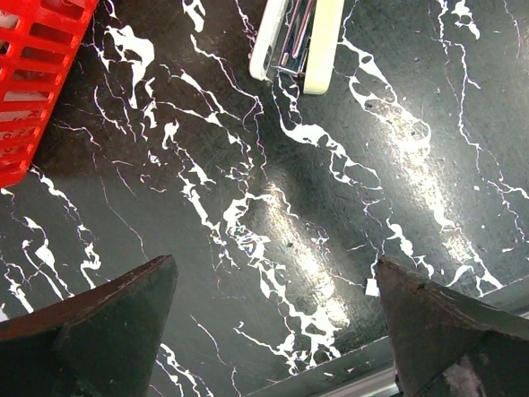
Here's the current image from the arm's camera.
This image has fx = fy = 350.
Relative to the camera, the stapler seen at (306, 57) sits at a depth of 8.8 inches.
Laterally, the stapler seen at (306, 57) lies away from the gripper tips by 0.7 inches to the right.
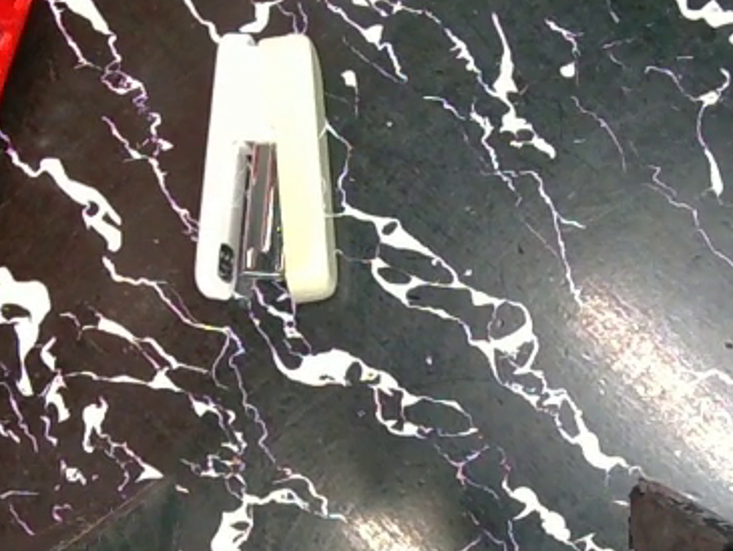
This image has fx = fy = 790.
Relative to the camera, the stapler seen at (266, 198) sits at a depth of 12.1 inches.
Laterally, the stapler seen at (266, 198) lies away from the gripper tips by 2.2 inches to the left.
